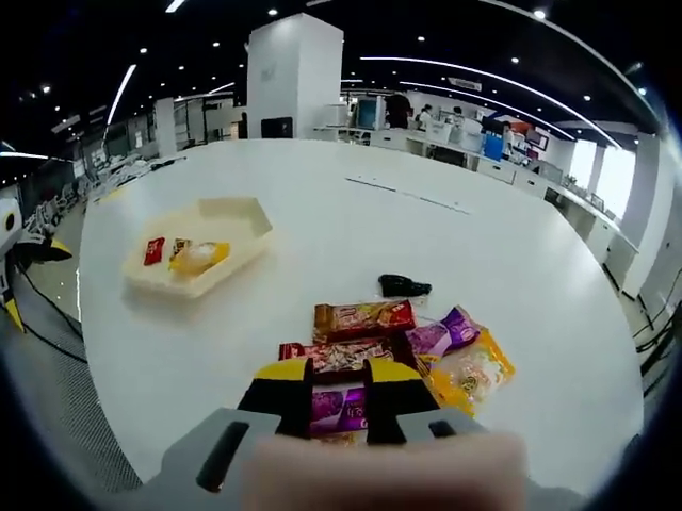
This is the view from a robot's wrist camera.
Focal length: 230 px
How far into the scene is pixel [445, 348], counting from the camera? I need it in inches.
about 5.7 in
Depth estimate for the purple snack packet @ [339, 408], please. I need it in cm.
about 11.1 cm
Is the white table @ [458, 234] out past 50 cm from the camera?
no
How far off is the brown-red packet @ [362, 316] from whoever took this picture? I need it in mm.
about 173 mm
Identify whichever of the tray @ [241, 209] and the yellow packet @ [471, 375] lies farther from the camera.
the tray
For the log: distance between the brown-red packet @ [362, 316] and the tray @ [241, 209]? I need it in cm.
about 24.7 cm
